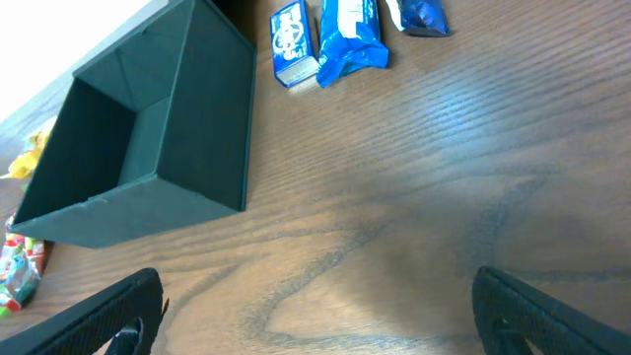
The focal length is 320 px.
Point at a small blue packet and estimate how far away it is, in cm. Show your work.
Location: (353, 50)
Edge pixels: (320, 43), (382, 43)
Size in pixels = 382 − 320 = 62 px
Actual size ≈ 4.3 cm
Distance from the camera = focal length × actual size ÷ size in pixels = 320 × 4.3 ÷ 62 = 22.2 cm
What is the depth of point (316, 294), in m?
0.196
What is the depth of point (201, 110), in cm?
23.8
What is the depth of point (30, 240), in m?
0.386
